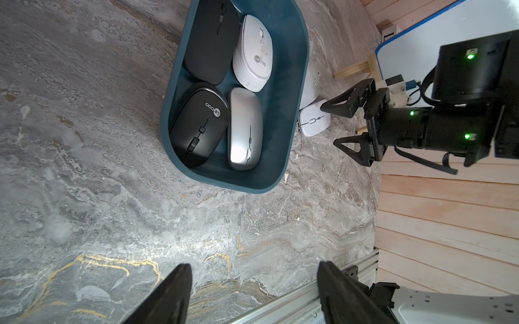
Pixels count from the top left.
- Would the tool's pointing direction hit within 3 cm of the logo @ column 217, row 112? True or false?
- False
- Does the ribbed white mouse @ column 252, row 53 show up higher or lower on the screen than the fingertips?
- In the image, the ribbed white mouse @ column 252, row 53 appears higher than the fingertips.
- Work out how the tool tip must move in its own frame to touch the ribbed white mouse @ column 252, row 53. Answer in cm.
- Move the gripper 0.3 cm to the left, 10.4 cm up and 21.6 cm forward.
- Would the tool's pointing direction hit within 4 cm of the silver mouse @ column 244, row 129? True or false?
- True
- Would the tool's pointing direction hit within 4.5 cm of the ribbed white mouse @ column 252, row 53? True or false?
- False
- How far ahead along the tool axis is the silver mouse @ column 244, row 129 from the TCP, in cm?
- About 17.9 cm.
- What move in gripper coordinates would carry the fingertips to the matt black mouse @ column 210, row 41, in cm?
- The hand-frame displacement from the fingertips to the matt black mouse @ column 210, row 41 is 5.2 cm to the left, 11.4 cm up and 19.0 cm forward.
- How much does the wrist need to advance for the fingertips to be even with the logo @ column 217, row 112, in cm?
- 15.6 cm more.
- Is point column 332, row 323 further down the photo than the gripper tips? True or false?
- True.
